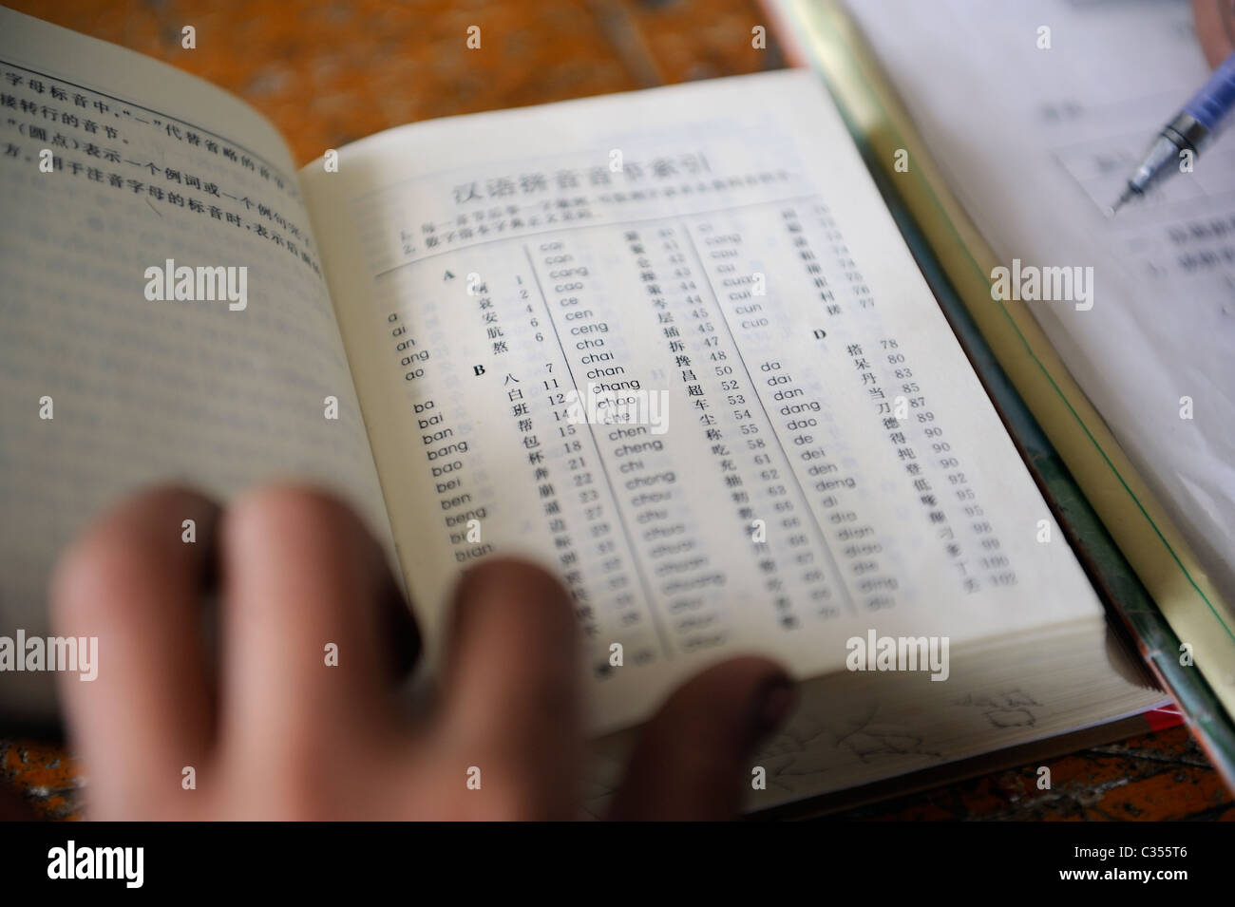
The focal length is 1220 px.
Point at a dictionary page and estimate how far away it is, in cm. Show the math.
Location: (678, 387)
Endpoints: (313, 164), (1098, 621)
Span in the image = √((1098 − 313)² + (621 − 164)²) = 908 px
Actual span ≈ 12.5 cm
Distance from the camera = focal length × actual span / span in the image = 1220 × 12.5 / 908 = 16.8 cm
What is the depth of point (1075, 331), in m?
0.175
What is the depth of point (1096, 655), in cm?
15.3
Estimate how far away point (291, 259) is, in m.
0.173
